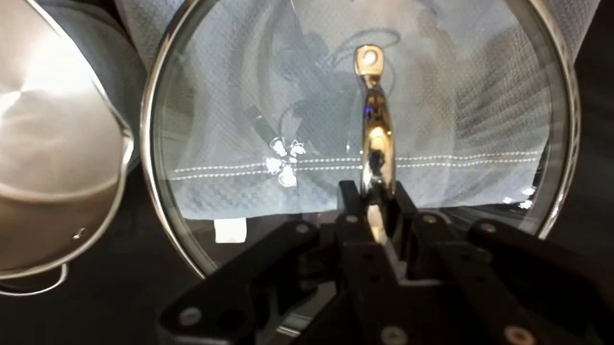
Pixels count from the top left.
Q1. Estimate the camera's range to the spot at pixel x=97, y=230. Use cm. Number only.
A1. 27.4

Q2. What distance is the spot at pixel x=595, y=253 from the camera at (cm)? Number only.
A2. 48.0

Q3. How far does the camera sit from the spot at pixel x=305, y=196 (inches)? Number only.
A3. 15.4

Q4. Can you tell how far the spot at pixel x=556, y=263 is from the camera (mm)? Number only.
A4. 102

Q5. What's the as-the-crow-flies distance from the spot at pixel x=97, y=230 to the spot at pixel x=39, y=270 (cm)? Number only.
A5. 5.9

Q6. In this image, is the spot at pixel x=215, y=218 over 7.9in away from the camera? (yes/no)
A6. yes

